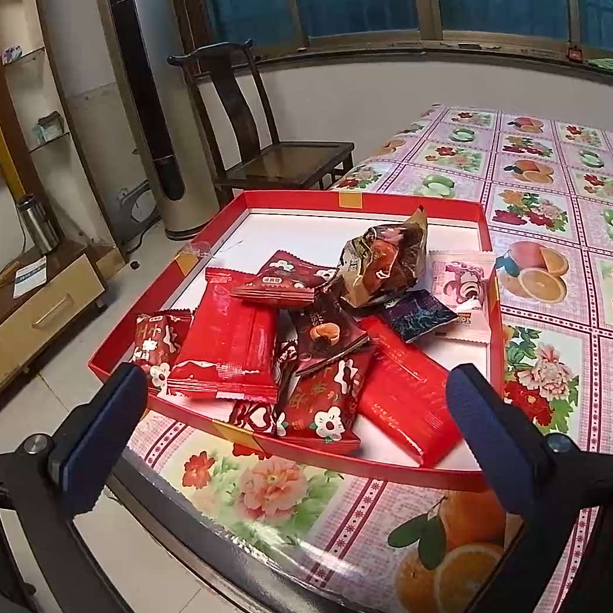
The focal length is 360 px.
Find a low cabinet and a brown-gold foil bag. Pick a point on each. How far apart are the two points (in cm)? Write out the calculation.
Low cabinet: pixel (25, 319), depth ≈ 118.5 cm
Brown-gold foil bag: pixel (385, 266), depth ≈ 22.3 cm
Difference across the image ≈ 122.6 cm
Depth difference = 118.5 − 22.3 = 96.2 cm
Distance = √(difference across the image² + depth difference²) = √(122.6² + 96.2²) = 155.8 cm
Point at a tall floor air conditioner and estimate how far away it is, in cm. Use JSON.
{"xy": [142, 85], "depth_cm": 150.5}
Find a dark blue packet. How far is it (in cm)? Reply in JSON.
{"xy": [420, 316], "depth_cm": 22.1}
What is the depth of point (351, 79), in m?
1.437
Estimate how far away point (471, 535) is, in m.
0.122
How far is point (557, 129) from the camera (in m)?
0.552
